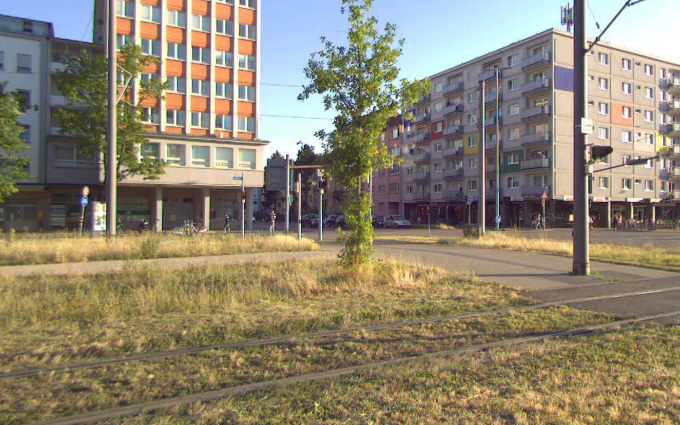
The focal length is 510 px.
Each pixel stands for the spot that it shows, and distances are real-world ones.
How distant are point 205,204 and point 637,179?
50.7 meters

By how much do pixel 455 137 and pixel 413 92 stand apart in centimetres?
6118

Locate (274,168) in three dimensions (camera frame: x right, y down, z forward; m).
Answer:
(-5.27, -3.46, 41.78)

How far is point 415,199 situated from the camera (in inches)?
3026

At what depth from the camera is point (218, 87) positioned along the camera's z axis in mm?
51670

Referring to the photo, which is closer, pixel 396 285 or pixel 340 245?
pixel 396 285

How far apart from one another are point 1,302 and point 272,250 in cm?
808

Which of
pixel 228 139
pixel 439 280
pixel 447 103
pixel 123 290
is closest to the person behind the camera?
pixel 123 290

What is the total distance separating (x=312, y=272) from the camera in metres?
11.3

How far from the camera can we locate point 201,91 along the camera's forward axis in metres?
46.4

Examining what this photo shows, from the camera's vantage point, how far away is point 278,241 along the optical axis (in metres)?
17.9

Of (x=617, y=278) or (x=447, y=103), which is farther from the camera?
(x=447, y=103)

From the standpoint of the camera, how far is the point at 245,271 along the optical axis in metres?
11.3

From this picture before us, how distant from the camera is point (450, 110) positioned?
6771 centimetres

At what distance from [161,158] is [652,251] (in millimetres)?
32917

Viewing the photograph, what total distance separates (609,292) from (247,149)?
4220cm

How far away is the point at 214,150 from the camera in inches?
1849

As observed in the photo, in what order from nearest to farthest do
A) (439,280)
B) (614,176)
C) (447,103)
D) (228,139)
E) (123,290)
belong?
(123,290)
(439,280)
(228,139)
(614,176)
(447,103)

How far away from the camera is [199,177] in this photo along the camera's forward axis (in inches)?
1806

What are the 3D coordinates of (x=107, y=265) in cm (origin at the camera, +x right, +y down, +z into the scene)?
(-546, 119, 1242)

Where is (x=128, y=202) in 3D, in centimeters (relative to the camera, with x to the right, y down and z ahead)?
(-2009, -92, 5003)

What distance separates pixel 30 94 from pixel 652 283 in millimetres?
50771

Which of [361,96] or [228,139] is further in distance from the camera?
[228,139]
